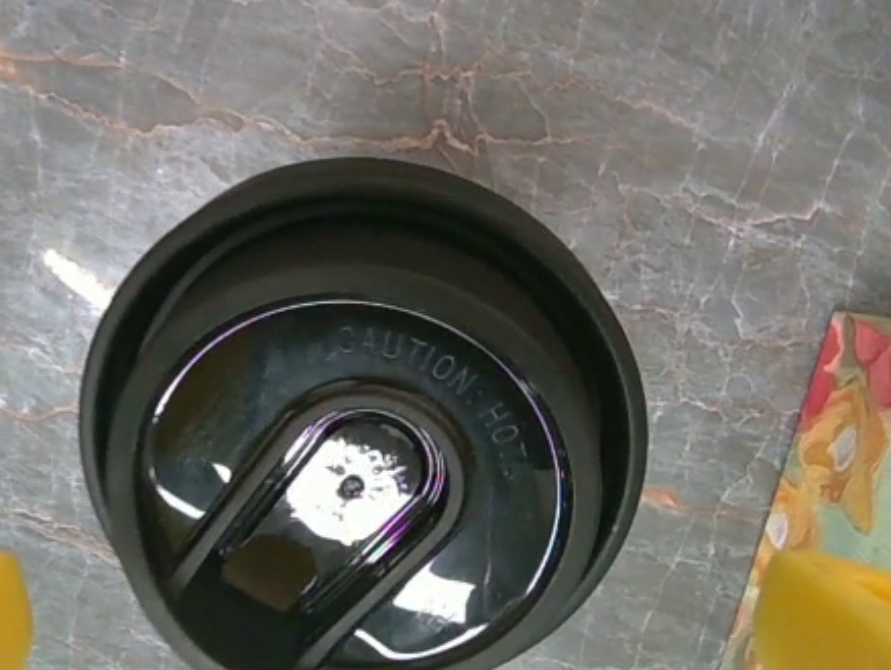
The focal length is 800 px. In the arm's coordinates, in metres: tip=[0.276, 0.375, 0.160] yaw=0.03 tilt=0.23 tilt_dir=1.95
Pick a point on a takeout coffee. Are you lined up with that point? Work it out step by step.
Takeout coffee: pixel (361, 489)
Where the gripper would land: (402, 502)
Offset right in the image: about -0.006 m
Offset up in the image: about 0.001 m
Image right, in the arm's axes = (cos(yaw), sin(yaw)) = (cos(0.03), sin(0.03)) = (1.000, 0.030)
Image up, in the arm's axes = (-sin(yaw), cos(yaw)) = (-0.030, 1.000)
Move = offset right * image right + offset up * image up = -0.006 * (1.000, 0.030) + 0.001 * (-0.030, 1.000) = (-0.006, 0.001) m
Goal = tip + move = (0.276, 0.375) + (-0.006, 0.001) = (0.270, 0.376) m
Distance to move = sqrt((-0.006)^2 + 0.001^2) = 0.006 m
Lined up (within 0.02 m)? 0.006 < 0.02, so yes
